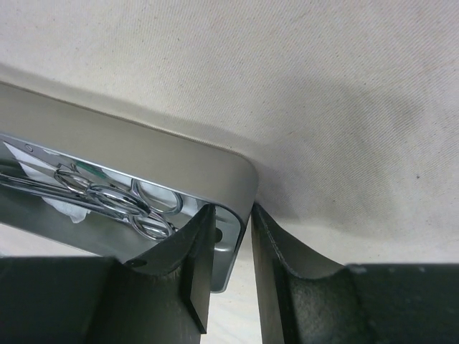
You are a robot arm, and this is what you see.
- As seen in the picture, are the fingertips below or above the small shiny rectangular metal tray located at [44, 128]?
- Below.
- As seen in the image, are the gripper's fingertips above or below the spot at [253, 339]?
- Above.
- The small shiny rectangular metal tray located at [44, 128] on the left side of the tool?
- Yes.
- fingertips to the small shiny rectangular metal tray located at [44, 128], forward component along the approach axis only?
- 10 mm.
